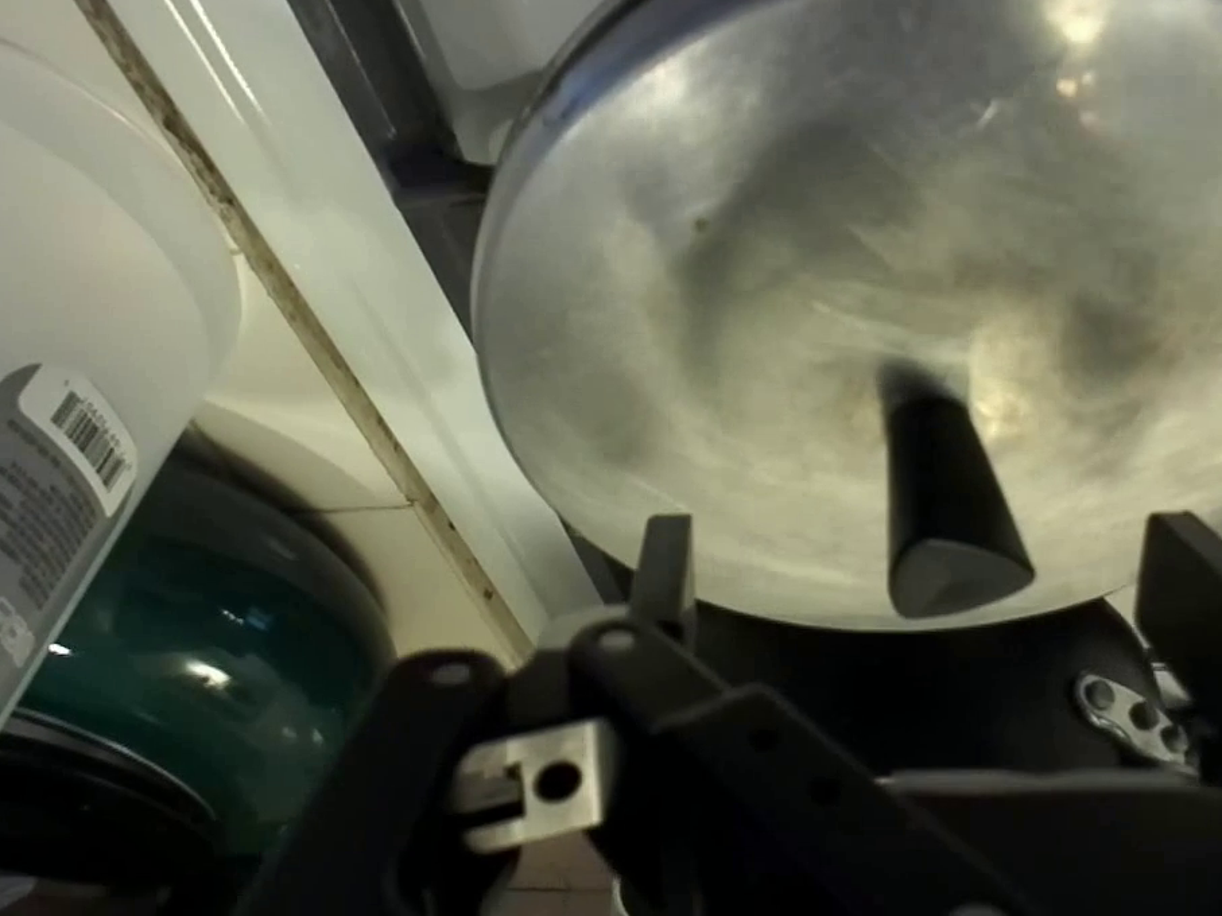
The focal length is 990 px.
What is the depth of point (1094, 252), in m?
0.140
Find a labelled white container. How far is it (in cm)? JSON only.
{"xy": [33, 256], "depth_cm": 21.8}
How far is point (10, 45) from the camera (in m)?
0.236
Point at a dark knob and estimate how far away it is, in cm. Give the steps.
Position in the image: (949, 499)
Endpoints: (953, 397), (962, 611)
Apparent size = sqrt((962 - 953)^2 + (611 - 397)^2) = 214 px
Actual size ≈ 3.4 cm
Depth = focal length * actual size / apparent size = 990 * 3.4 / 214 = 15.7 cm
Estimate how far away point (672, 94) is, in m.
0.129
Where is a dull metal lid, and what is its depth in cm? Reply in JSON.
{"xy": [787, 270], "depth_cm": 14.5}
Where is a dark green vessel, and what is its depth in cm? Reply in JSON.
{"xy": [222, 659], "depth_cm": 31.7}
